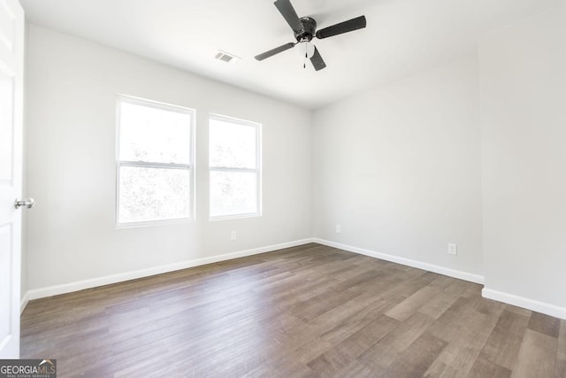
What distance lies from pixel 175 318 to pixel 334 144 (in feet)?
11.7

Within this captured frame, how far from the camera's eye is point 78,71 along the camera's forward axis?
2.46 metres

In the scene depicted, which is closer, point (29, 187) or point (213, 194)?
point (29, 187)

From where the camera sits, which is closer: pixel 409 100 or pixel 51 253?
pixel 51 253

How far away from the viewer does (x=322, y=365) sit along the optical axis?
1434 mm

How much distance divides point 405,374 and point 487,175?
2080 millimetres

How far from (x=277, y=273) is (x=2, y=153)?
2561 millimetres

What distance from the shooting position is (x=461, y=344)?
1629 millimetres

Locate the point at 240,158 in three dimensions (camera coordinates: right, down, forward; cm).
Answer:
(-70, -51, 382)

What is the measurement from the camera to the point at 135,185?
2.84 metres

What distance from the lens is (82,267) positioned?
2473 mm

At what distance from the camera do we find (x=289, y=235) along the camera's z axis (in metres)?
4.37

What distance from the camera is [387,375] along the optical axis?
1355mm

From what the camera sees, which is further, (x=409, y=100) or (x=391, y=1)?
(x=409, y=100)

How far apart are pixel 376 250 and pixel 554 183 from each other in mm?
2130

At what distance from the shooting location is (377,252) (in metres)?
3.66

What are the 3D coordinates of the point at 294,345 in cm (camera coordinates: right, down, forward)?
(8, 108, 161)

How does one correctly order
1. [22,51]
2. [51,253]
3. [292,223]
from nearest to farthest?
[22,51] → [51,253] → [292,223]

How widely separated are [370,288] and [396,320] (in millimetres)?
619

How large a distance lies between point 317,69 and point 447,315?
2630 millimetres

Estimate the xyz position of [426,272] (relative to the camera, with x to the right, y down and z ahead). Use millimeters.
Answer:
(1868, 1080, 3039)

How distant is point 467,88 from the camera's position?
9.04 feet

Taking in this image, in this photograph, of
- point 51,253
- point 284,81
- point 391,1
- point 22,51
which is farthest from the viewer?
point 284,81
